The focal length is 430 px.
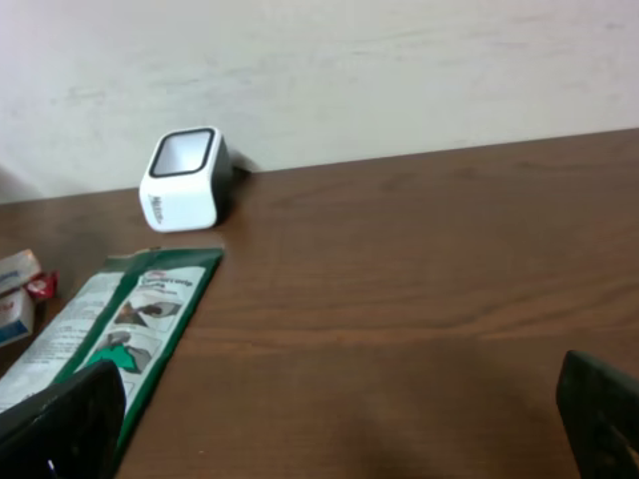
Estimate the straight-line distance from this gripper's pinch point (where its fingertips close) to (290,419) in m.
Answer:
0.201

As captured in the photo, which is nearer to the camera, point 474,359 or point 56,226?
point 474,359

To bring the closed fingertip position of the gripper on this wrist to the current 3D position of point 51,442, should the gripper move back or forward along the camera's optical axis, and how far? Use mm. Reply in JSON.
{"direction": "back", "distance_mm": 22}

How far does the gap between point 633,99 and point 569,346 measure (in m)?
0.418

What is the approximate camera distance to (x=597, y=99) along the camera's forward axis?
1.748ft

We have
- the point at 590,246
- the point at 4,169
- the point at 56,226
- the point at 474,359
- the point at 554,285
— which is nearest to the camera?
the point at 474,359

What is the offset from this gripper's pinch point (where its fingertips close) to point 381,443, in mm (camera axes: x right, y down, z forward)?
(34, 86, 158)

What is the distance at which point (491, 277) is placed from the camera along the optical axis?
1.173ft

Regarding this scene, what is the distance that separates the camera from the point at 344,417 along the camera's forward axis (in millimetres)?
272

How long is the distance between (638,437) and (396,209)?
417mm

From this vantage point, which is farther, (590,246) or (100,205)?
(100,205)

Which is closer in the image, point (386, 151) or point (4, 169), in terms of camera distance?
point (386, 151)

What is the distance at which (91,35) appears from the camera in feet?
1.819

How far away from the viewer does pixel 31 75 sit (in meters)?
0.590

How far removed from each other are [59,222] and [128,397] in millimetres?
400

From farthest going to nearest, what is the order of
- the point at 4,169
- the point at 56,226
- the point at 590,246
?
the point at 4,169, the point at 56,226, the point at 590,246

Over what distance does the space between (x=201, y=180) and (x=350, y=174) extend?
194 millimetres

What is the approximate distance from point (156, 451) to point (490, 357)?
227mm

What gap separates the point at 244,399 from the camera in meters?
0.297

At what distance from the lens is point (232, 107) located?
0.587 meters

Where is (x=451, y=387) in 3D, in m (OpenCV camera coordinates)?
(0.086, 0.096, 0.275)

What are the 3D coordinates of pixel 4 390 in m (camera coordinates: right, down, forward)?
(-0.236, 0.114, 0.330)

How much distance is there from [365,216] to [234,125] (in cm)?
24.6

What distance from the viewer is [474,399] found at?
10.44 inches

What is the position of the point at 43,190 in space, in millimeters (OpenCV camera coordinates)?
(-434, -77, 689)

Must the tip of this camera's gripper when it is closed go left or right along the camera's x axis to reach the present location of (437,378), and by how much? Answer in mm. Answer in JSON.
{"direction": "right", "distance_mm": 75}

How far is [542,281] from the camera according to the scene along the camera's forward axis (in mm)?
342
